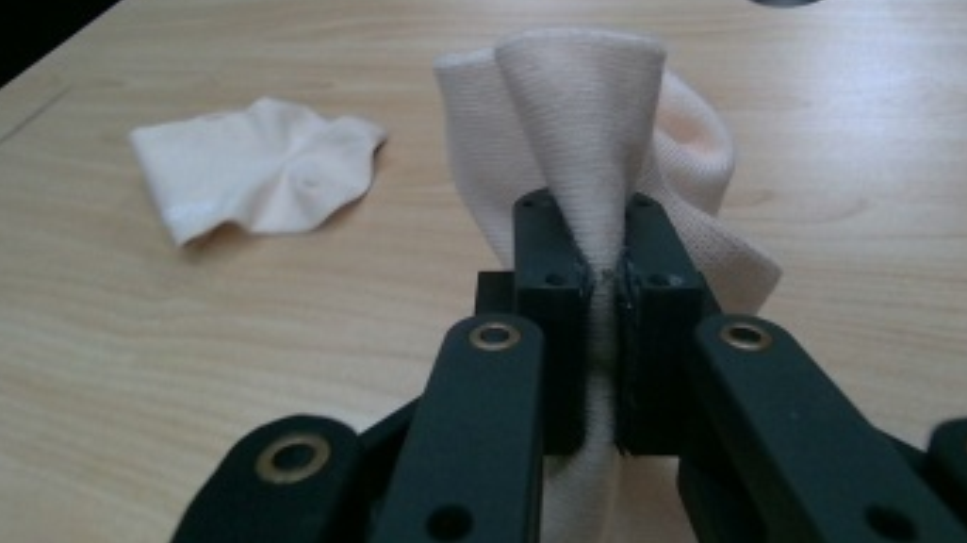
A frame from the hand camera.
**The cloth at 258,168 width? Tell me briefly.**
Close to 11.2 cm.

**Depth of the cloth at 258,168 from the viewer? Tell me briefly.**
Looks like 30.3 cm.

